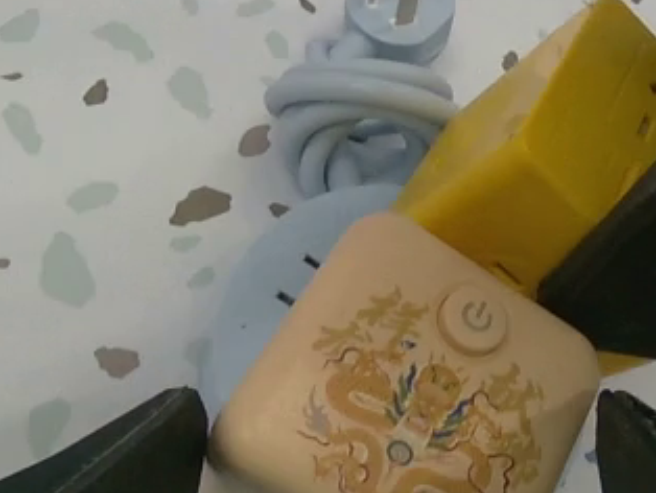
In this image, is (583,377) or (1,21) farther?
(1,21)

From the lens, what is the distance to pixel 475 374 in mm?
140

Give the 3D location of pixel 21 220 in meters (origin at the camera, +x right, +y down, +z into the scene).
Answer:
(-0.082, -0.007, 0.233)

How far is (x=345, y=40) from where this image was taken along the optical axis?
276 millimetres

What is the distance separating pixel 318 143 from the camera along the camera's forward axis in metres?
0.24

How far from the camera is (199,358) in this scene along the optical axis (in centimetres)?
22.5

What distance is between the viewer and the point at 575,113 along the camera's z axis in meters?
0.15

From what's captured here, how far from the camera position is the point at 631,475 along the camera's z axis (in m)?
0.12

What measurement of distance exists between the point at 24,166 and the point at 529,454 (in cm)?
16.9

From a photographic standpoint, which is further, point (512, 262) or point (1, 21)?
point (1, 21)

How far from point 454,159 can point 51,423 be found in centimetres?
11.9

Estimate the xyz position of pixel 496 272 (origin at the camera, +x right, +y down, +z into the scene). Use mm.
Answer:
(34, 5, 163)

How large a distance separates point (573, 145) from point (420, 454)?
6.5 centimetres

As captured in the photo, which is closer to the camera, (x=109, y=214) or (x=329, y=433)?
(x=329, y=433)

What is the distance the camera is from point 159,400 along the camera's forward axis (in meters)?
0.14

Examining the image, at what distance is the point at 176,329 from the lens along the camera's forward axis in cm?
22.8

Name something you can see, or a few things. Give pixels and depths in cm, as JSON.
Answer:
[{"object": "peach cube", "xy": [389, 414], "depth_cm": 13.4}, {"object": "yellow cube", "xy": [567, 143], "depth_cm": 15.1}]
